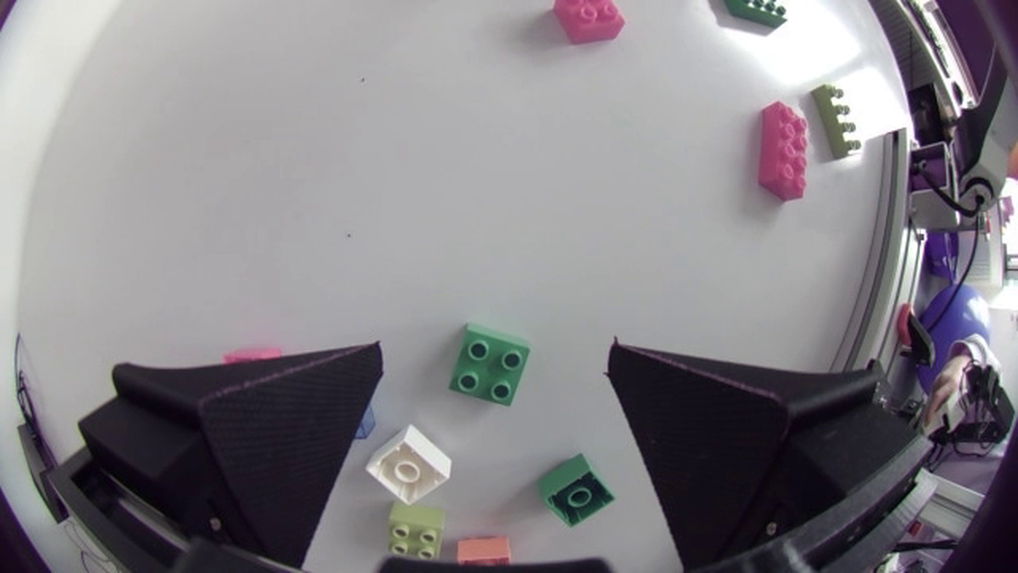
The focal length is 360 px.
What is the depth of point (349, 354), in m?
0.087
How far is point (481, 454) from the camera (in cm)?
18.1
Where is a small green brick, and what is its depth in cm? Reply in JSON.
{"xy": [490, 365], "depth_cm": 16.3}
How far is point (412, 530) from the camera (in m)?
0.159
